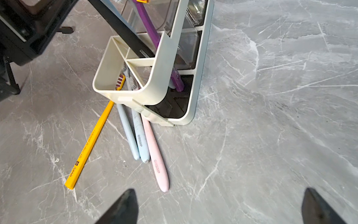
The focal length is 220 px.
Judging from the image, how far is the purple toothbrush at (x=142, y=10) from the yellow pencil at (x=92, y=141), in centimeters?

25.0 centimeters

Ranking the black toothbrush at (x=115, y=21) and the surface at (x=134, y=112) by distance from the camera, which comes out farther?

The surface at (x=134, y=112)

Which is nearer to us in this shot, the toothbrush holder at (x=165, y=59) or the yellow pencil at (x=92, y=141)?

The toothbrush holder

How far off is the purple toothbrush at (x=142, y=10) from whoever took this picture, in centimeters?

21.2 centimeters

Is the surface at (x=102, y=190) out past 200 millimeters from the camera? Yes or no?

Yes

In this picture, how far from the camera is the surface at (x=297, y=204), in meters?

0.240 meters

